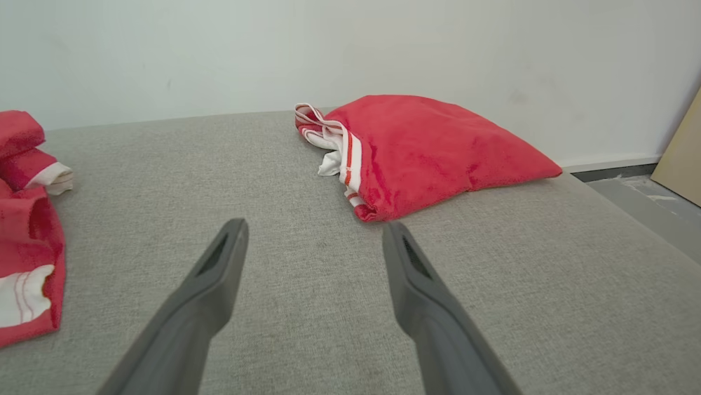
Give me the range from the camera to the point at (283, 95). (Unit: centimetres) Approximately 64.6 centimetres.
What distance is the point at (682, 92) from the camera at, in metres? 0.927 metres.
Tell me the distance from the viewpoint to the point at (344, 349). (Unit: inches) Maybe 7.3 inches.
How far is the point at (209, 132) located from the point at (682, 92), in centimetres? 117.6 centimetres
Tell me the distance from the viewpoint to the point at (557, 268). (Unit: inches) Maybe 9.7 inches.
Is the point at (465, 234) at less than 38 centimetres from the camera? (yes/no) Yes
